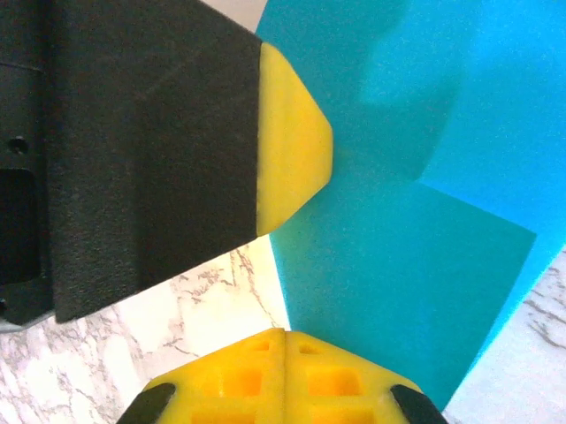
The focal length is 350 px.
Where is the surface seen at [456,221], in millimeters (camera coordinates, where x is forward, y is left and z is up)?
(81, -41, -1)

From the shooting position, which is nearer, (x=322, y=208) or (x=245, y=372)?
(x=245, y=372)

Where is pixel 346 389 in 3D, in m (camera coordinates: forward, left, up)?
(0.071, -0.013, -0.036)

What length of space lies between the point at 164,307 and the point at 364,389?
9.3 cm

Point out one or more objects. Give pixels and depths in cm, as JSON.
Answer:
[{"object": "sheet", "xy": [398, 256], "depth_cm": 8.7}]

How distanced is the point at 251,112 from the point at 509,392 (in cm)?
8.3

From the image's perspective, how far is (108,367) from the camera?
15.3 cm

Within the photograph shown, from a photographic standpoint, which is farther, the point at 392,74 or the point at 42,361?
the point at 42,361

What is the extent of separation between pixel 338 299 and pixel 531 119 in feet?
0.20

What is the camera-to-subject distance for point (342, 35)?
94 mm

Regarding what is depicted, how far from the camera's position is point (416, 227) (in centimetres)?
8.6

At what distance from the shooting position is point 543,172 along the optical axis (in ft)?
0.24

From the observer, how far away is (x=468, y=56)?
0.258ft

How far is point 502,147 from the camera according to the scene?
7.6cm

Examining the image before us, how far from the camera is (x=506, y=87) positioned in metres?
0.07

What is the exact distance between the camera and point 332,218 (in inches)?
3.79

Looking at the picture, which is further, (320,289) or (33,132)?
(320,289)

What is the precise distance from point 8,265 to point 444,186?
0.09 meters
